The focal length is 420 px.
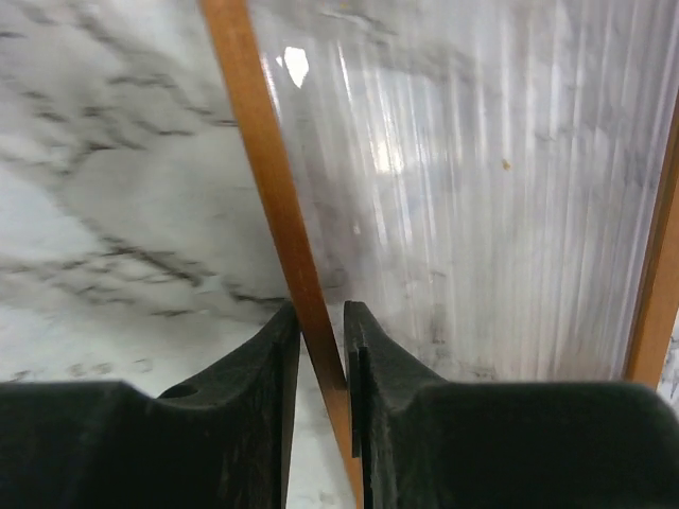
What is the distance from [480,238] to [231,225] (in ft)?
0.328

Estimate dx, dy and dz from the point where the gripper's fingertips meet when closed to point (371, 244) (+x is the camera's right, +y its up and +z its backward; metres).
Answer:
(0.018, 0.023, -0.004)

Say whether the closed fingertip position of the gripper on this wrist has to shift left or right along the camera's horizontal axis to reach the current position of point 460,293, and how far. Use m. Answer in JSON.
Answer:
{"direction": "right", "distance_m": 0.059}

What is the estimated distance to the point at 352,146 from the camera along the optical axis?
135 millimetres

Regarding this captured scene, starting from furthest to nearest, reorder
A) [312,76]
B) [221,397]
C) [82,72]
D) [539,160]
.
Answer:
1. [539,160]
2. [312,76]
3. [82,72]
4. [221,397]

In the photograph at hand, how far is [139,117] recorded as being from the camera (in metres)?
0.109

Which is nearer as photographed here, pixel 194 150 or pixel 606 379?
pixel 194 150

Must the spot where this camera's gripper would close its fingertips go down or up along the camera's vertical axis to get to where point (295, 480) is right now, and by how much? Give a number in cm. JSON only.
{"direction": "down", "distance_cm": 8.7}

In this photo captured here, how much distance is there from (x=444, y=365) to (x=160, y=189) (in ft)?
0.478

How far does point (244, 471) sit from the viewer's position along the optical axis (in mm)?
62

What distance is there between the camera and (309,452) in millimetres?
189

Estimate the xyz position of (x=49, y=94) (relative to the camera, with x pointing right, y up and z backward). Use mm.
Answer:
(-71, 39, -101)

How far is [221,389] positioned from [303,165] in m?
0.079

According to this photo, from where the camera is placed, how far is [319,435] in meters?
0.187

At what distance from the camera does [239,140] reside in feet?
0.397

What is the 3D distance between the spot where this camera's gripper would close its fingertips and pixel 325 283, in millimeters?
9

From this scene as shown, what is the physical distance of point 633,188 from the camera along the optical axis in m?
0.193

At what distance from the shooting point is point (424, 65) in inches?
5.20

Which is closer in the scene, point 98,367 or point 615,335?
point 98,367

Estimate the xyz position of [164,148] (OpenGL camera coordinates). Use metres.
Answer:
(-0.049, 0.030, -0.115)

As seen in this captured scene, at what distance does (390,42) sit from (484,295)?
0.373ft

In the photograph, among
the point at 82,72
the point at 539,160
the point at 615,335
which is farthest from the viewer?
the point at 615,335

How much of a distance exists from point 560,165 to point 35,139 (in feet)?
0.592

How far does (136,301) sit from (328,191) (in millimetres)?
70

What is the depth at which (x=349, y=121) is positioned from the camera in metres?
0.131

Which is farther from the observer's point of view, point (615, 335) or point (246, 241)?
point (615, 335)

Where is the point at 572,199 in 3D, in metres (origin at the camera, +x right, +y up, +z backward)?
(0.101, 0.025, -0.182)
